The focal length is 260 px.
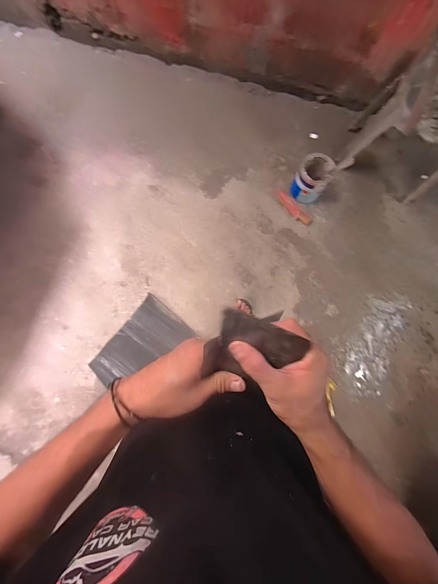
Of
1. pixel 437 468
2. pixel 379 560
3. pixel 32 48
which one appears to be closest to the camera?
pixel 379 560

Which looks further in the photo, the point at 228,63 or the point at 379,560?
the point at 228,63

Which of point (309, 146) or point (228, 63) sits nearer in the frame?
point (309, 146)

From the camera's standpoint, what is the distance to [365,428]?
122.5 centimetres

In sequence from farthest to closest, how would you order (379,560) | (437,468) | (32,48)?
(32,48), (437,468), (379,560)

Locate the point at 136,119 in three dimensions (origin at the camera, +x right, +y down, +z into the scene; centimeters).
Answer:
(-45.8, -95.3, 141.6)

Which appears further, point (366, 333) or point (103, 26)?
point (103, 26)

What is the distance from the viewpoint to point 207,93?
4.627ft

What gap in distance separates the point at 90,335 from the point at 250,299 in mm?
871

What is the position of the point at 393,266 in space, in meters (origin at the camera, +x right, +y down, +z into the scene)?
(0.924, -0.135, 1.357)

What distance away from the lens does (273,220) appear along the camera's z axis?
1.399 meters

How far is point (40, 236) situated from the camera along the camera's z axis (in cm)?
137.8

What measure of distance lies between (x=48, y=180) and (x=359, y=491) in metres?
1.732

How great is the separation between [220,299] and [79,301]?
753 mm

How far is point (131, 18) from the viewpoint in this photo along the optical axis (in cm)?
141.6

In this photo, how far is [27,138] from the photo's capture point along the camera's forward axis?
4.344 feet

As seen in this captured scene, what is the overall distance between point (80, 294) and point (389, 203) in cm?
171.2

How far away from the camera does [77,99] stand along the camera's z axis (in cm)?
139.4

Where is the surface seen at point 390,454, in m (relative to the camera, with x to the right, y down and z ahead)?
(0.792, 0.747, 1.181)

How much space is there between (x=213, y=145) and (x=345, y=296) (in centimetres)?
109.9

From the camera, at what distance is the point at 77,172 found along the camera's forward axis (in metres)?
1.395

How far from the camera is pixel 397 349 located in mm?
1292

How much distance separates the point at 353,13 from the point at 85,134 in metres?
1.437
